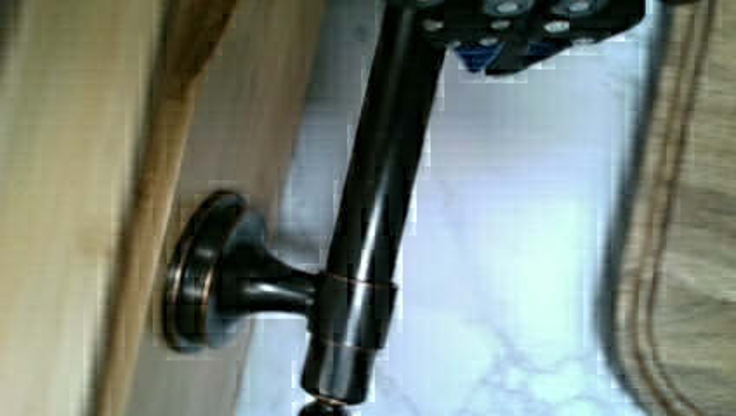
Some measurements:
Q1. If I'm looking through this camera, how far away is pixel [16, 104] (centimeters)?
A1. about 13.6 cm

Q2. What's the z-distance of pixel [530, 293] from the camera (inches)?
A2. about 9.4 in

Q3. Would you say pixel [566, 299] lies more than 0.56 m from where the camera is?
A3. no

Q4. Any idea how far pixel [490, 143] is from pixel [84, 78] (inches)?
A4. about 6.5 in

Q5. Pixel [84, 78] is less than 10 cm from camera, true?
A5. no

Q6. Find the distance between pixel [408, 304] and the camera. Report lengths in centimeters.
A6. about 24.3 cm

